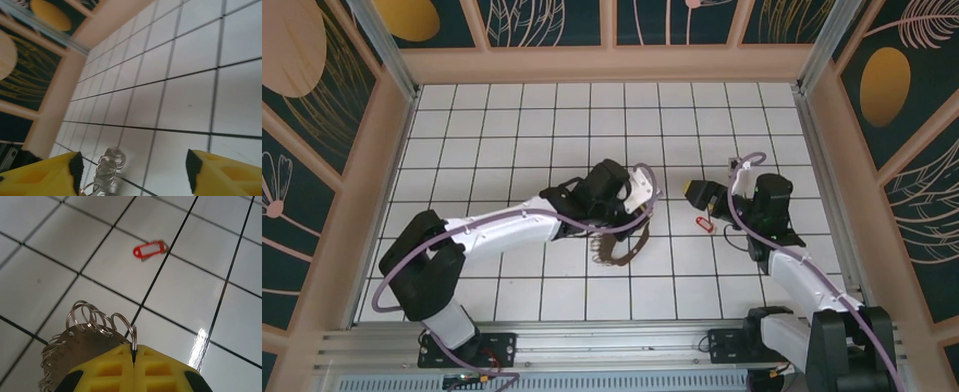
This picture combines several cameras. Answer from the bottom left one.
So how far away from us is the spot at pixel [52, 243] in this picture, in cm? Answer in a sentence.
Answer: The camera sees the spot at pixel [52, 243] at a depth of 24.5cm.
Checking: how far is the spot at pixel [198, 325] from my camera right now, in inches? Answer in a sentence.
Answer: Along the camera's viewing axis, the spot at pixel [198, 325] is 8.7in out.
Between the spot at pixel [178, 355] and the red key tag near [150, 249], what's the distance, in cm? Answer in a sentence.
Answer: The actual distance between the spot at pixel [178, 355] and the red key tag near [150, 249] is close to 15.8cm.
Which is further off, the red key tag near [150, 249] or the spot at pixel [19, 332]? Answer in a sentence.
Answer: Looking at the red key tag near [150, 249] and the spot at pixel [19, 332], the one further back is the red key tag near [150, 249].
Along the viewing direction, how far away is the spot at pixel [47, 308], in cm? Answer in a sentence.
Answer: The spot at pixel [47, 308] appears at a camera distance of 21.2cm.
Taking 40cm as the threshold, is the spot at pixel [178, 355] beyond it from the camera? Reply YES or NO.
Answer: NO
